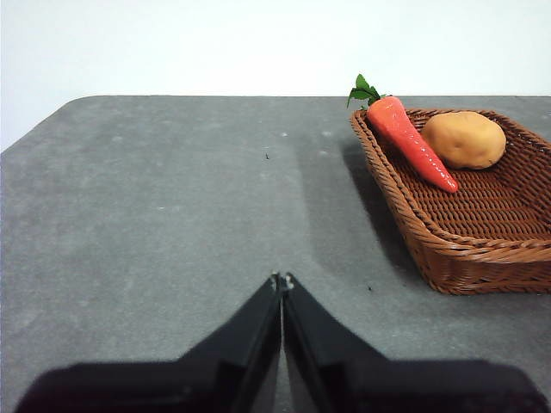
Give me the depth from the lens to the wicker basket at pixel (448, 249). approximately 0.250m
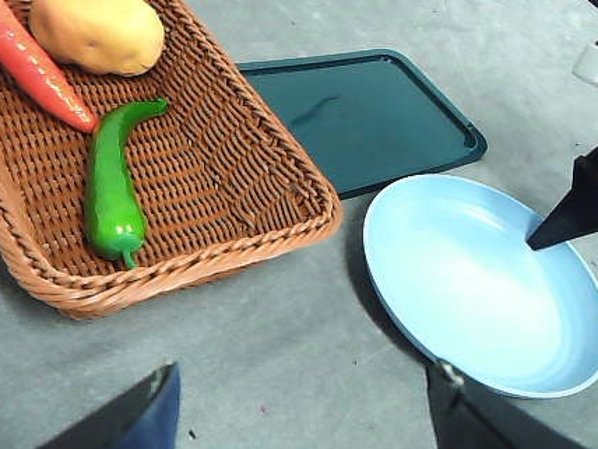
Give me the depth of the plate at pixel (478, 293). approximately 0.475m
